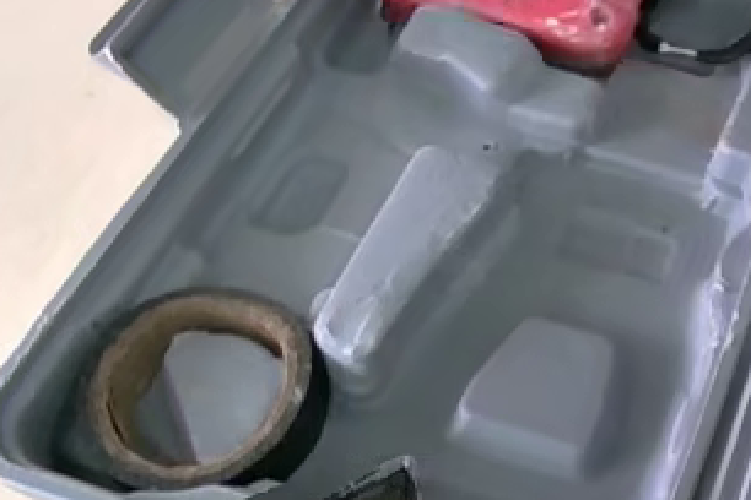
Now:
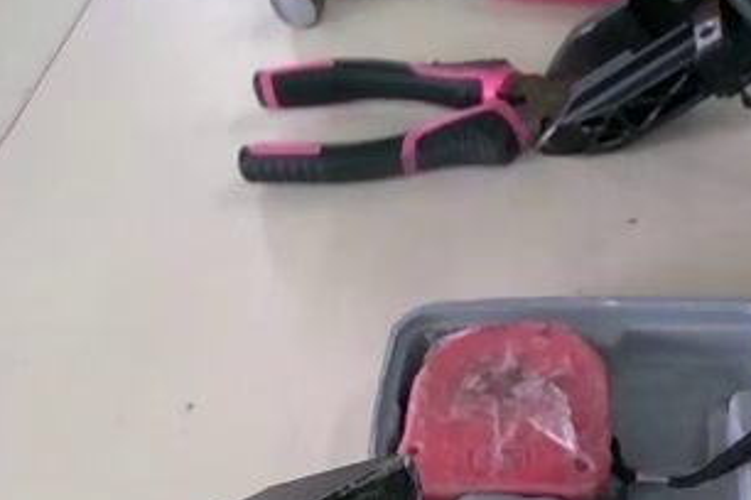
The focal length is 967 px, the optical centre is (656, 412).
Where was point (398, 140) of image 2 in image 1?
out of view
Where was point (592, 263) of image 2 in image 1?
out of view
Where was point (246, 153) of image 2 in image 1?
out of view
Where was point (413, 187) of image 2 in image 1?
out of view
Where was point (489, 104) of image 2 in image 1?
out of view
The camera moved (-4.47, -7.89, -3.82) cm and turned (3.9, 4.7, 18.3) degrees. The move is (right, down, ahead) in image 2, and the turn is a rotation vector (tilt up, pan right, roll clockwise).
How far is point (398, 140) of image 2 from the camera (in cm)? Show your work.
In image 1: out of view, so can't triangulate
Depth ≈ 33.9 cm
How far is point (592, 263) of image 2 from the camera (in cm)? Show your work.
In image 1: out of view, so can't triangulate
Depth ≈ 32.8 cm
